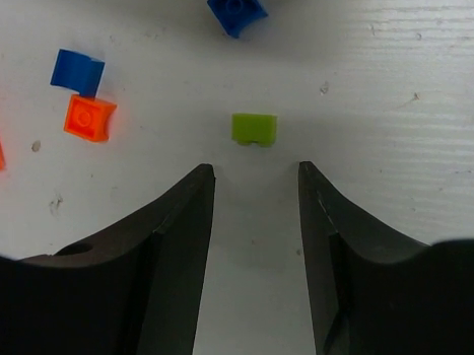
How wide is the green brick located at (251,129), for grasping purposes, in cm? Answer: 1.0 cm
What would a ruler say the green brick located at (251,129) is, lengthwise, in cm? Answer: 1.6 cm
Let me check the distance from the blue brick located at (234,5) to the small orange lego located at (88,114). (Unit: cm) Answer: 7.3 cm
Could you tell me the width of the small orange lego located at (88,114), in cm? Answer: 1.7 cm
Quick one: depth of the blue brick located at (234,5), in cm? Answer: 14.8 cm
